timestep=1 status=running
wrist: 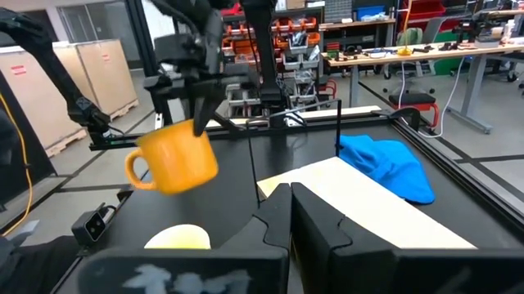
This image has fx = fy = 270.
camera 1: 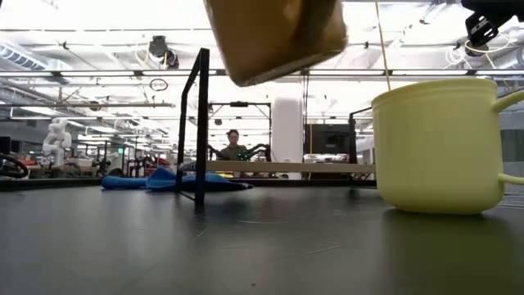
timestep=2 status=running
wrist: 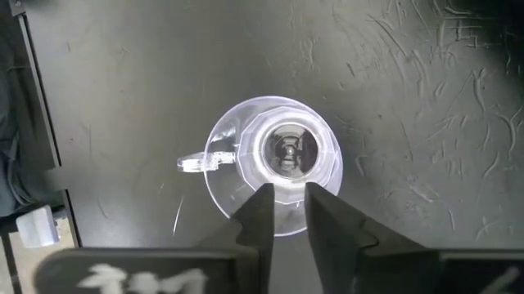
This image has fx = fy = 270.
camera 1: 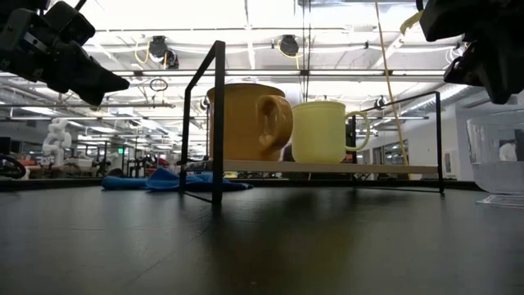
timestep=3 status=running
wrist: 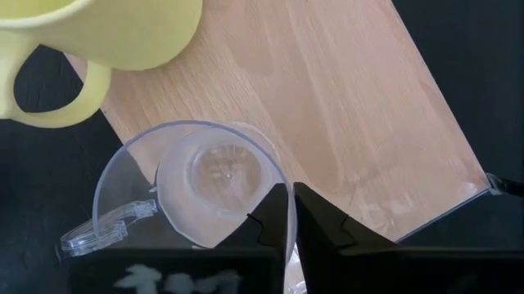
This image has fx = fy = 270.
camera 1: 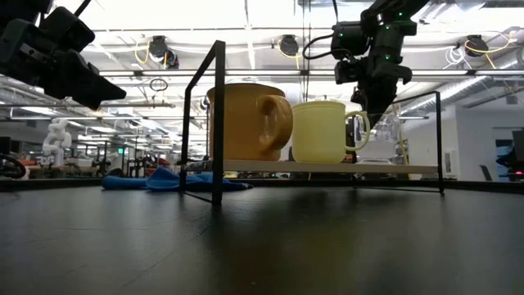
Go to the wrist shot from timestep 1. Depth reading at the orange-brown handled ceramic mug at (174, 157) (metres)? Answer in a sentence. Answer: I'd estimate 0.375m.
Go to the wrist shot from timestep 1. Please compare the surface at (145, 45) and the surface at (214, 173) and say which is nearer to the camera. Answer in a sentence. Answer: I'd say the surface at (214, 173).
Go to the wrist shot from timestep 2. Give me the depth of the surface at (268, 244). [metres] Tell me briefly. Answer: Approximately 0.074m.
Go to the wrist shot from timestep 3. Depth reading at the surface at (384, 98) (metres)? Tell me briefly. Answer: Maybe 0.170m.
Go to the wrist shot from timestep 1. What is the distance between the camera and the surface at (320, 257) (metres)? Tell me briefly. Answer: Approximately 0.066m.
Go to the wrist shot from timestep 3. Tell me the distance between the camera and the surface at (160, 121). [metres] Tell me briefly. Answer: Roughly 0.174m.
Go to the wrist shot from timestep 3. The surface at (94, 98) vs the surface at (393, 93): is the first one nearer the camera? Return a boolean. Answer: true
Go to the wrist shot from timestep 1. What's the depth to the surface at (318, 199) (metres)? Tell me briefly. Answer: About 0.087m from the camera.
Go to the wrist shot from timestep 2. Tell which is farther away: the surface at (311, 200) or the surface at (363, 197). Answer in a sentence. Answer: The surface at (363, 197) is further.
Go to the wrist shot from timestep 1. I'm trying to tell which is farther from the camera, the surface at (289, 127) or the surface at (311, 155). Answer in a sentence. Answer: That's the surface at (289, 127).
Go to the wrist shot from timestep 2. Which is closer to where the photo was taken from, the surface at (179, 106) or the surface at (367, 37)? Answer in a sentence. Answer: The surface at (367, 37) is closer to the camera.
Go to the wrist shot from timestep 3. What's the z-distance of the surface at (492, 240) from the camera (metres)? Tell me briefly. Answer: About 0.182m from the camera.
